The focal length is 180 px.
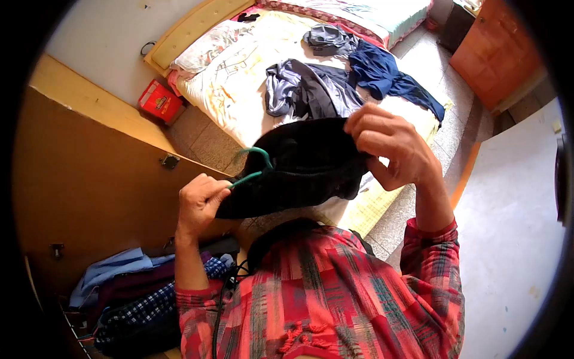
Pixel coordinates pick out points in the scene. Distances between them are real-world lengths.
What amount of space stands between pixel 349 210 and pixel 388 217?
26.94 inches

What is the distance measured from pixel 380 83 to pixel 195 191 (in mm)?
1061

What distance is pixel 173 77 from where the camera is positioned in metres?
1.158

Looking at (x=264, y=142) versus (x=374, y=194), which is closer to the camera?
(x=264, y=142)

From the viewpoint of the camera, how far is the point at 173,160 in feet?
1.343

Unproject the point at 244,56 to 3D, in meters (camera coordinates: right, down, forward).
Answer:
(-0.339, -0.903, 1.068)

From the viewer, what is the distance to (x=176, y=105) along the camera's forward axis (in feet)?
4.822

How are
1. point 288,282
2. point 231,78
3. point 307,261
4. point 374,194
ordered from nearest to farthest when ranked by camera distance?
1. point 288,282
2. point 307,261
3. point 374,194
4. point 231,78

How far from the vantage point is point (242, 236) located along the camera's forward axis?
1.474 metres

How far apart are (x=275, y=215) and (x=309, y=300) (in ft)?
4.200

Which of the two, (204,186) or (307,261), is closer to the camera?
(204,186)

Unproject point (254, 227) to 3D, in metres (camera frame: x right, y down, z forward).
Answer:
(-0.302, 0.370, 1.446)

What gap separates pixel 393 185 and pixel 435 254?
16.6 cm

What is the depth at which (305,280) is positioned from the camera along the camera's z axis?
0.262 m

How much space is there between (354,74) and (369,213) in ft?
2.679

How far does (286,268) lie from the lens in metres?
0.303

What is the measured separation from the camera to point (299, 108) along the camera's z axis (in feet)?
2.953

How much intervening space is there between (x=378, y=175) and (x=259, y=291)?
24.0cm

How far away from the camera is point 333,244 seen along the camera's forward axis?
339 mm

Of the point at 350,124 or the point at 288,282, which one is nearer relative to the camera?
the point at 350,124

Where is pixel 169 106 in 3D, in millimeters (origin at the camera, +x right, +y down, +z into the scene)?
(-1207, -752, 1414)

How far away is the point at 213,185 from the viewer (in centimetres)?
28.0

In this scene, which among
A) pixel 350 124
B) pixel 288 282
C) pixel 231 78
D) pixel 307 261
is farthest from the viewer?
pixel 231 78
